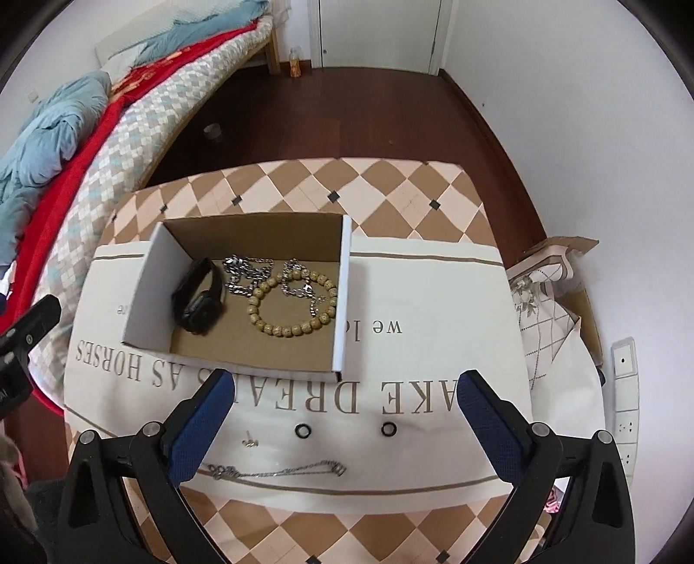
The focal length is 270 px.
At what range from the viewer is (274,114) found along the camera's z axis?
3.699 ft

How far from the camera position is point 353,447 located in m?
0.198

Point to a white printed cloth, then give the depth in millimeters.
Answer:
(434, 304), 248 millimeters

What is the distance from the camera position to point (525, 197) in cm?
83.2

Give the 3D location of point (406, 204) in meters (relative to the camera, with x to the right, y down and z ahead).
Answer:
(0.072, -0.105, 0.296)

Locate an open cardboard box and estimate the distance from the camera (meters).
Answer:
[343, 295], 0.174 meters

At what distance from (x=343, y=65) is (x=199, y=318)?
2089mm

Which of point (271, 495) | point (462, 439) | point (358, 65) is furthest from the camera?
point (358, 65)

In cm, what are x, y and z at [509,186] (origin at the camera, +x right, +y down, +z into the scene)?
(71.5, -47.0, 93.5)

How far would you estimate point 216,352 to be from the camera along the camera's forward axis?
22.7 centimetres

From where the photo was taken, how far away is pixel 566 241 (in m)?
0.458

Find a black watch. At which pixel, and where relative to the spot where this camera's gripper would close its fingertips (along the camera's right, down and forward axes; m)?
(198, 300), offset (-0.132, -0.032, 0.083)

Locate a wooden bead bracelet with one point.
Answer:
[291,304]

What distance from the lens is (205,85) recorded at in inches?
22.82

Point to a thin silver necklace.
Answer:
[278, 471]

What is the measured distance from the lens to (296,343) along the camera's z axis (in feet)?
0.761

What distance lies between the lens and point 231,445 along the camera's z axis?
195mm

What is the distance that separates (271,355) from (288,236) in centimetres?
10.7

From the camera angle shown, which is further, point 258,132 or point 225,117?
point 225,117

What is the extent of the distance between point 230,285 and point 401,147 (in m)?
1.041

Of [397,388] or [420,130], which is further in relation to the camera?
[420,130]

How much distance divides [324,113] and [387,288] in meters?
1.262

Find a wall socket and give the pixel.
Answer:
(625, 360)
